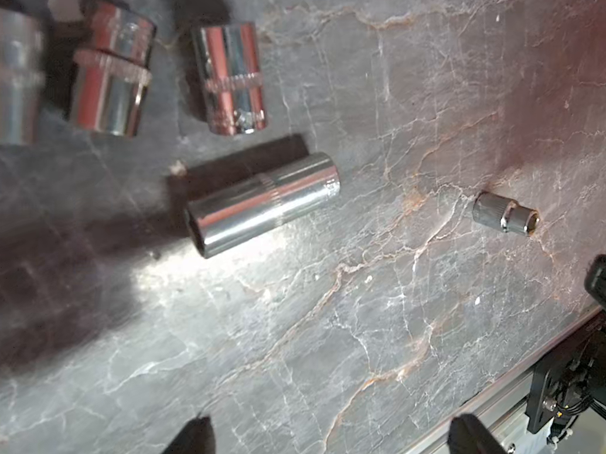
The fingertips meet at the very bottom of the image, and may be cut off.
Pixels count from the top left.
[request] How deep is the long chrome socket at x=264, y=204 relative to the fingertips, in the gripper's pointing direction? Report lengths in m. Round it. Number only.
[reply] 0.04
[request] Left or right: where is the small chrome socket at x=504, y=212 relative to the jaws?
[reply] right
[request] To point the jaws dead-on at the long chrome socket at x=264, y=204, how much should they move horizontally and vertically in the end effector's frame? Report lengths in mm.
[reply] left by 20, up by 38
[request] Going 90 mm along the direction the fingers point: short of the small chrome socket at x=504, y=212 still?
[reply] Yep.
